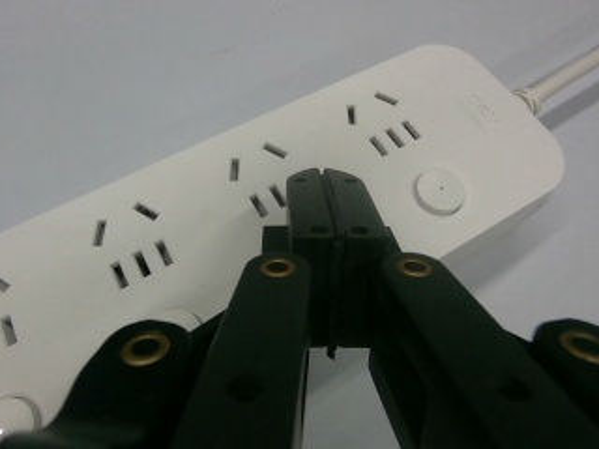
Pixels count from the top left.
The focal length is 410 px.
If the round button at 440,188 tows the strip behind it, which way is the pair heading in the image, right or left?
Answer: right
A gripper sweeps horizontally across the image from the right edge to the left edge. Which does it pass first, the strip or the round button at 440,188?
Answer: the round button
